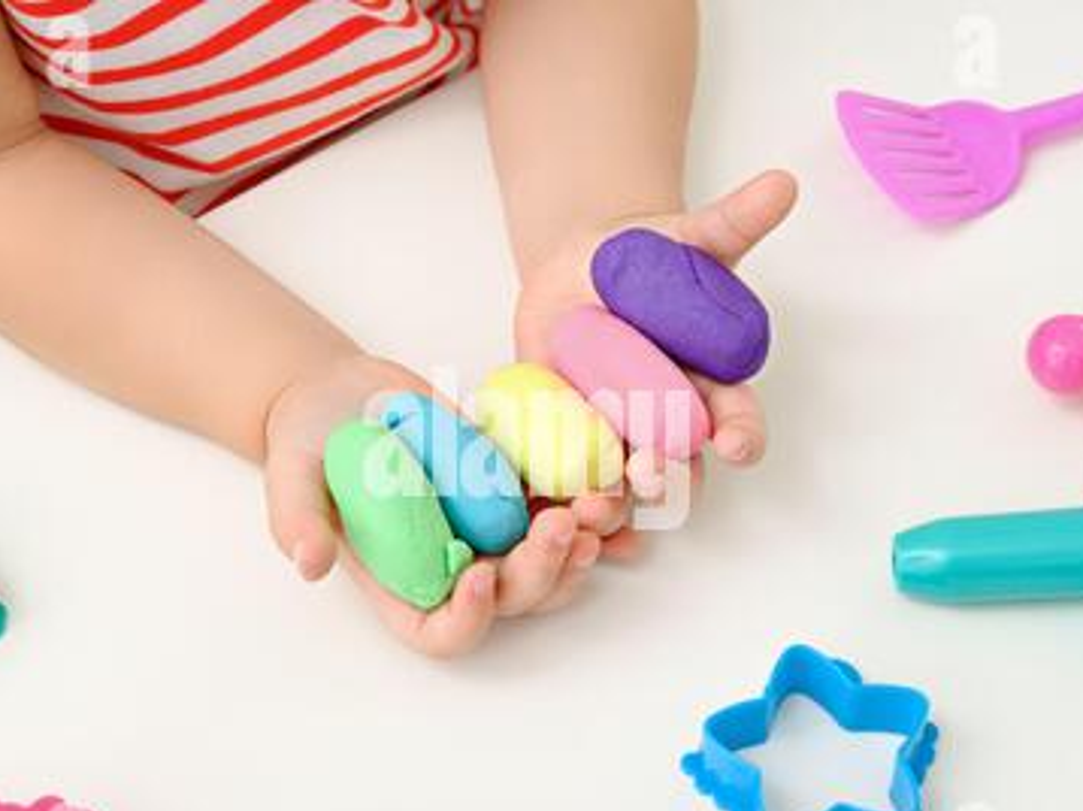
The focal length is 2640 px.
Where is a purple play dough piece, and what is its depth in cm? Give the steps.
Location: (685, 304)
Endpoints: (603, 246), (766, 361)
Apparent size = √((766 − 603)² + (361 − 246)²) = 199 px
True size ≈ 5.5 cm
Distance = focal length × true size ÷ apparent size = 2640 × 5.5 ÷ 199 = 73.0 cm
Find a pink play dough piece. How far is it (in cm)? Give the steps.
Location: (630, 382)
Endpoints: (561, 322), (700, 449)
Apparent size = √((700 − 561)² + (449 − 322)²) = 188 px
True size ≈ 5.1 cm
Distance = focal length × true size ÷ apparent size = 2640 × 5.1 ÷ 188 = 71.6 cm
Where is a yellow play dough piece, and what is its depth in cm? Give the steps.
Location: (549, 431)
Endpoints: (488, 379), (612, 485)
Apparent size = √((612 − 488)² + (485 − 379)²) = 163 px
True size ≈ 4.4 cm
Distance = focal length × true size ÷ apparent size = 2640 × 4.4 ÷ 163 = 71.3 cm
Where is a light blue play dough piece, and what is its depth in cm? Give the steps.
Location: (464, 473)
Endpoints: (400, 394), (515, 546)
Apparent size = √((515 − 400)² + (546 − 394)²) = 191 px
True size ≈ 5.1 cm
Distance = focal length × true size ÷ apparent size = 2640 × 5.1 ÷ 191 = 70.5 cm
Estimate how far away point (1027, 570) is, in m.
0.716
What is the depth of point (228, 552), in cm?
74.6
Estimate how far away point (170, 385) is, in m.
0.773
